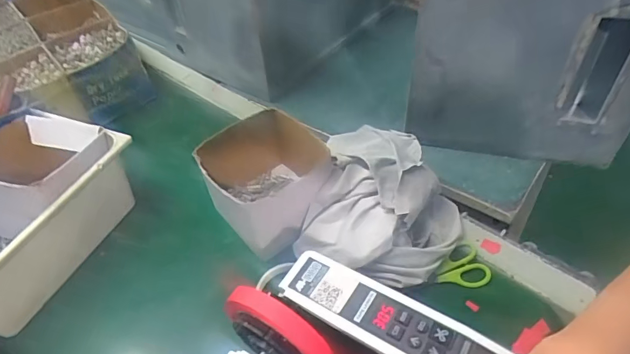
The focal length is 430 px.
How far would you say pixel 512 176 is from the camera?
65.0 centimetres

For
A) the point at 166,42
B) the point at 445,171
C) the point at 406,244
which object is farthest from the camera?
the point at 166,42

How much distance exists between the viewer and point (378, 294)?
0.370m

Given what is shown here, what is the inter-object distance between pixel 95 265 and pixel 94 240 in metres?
0.034

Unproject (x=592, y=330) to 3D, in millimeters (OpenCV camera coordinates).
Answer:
(165, 91, 257)

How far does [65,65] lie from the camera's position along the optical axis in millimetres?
776

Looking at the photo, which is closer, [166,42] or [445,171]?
[445,171]

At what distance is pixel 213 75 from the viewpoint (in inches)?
35.10

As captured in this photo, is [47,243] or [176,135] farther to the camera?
[176,135]

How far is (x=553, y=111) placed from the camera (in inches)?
24.56

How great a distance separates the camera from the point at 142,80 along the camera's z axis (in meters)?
0.820

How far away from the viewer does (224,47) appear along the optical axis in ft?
2.669

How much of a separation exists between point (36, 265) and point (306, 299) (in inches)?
15.39

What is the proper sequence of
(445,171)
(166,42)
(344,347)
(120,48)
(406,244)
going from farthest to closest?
(166,42) → (120,48) → (445,171) → (406,244) → (344,347)

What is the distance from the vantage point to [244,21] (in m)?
0.718

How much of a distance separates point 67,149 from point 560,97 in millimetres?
682

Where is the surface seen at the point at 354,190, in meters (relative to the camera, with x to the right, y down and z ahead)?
(0.049, 0.017, 0.529)

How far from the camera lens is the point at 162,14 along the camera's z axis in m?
0.887

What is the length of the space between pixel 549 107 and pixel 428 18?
226 mm

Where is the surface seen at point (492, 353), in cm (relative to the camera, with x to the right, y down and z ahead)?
(13.5, 13.4, 32.8)

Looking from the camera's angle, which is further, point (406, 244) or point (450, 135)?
point (450, 135)

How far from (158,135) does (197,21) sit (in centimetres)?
22.9

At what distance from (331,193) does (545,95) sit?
347mm
